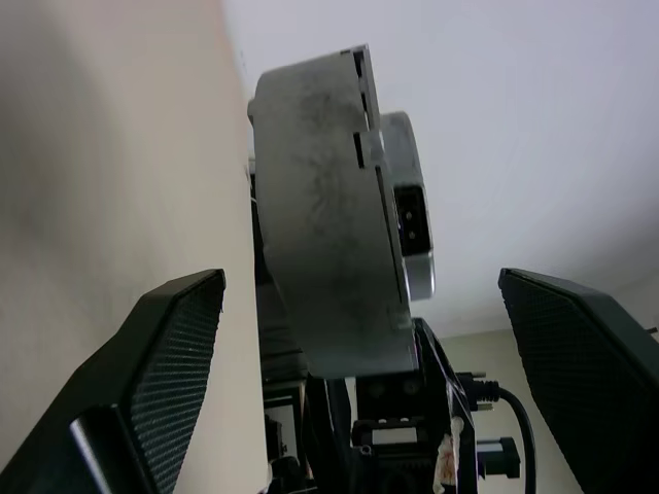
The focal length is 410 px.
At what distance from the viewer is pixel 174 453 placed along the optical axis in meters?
0.072

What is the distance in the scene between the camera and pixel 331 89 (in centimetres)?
9.7

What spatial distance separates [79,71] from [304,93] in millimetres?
155

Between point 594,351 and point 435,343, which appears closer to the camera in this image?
point 594,351

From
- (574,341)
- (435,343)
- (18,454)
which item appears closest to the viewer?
(18,454)

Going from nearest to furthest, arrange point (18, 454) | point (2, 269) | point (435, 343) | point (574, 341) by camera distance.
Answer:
point (18, 454) < point (574, 341) < point (2, 269) < point (435, 343)

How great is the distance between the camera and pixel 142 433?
6.1cm

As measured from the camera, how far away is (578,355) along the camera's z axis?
7.2 centimetres

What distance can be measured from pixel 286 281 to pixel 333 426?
9.2cm

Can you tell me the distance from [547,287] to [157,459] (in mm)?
79

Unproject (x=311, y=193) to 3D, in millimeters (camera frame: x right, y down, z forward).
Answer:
(-4, -13, 90)

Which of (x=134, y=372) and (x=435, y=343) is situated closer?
(x=134, y=372)

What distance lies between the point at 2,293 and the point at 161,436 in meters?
0.101

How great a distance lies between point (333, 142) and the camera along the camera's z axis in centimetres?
9.2

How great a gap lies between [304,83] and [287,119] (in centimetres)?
1.1

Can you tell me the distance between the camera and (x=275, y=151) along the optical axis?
94 mm

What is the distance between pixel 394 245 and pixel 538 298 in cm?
3.2

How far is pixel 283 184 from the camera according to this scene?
91mm

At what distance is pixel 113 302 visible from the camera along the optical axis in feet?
0.657

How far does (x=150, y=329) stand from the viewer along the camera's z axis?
68mm

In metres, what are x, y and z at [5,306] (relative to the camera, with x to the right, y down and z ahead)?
(-0.105, 0.018, 0.129)

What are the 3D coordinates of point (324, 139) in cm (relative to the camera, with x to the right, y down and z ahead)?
(-0.1, -2.6, 9.3)

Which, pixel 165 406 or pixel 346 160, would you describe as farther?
pixel 346 160
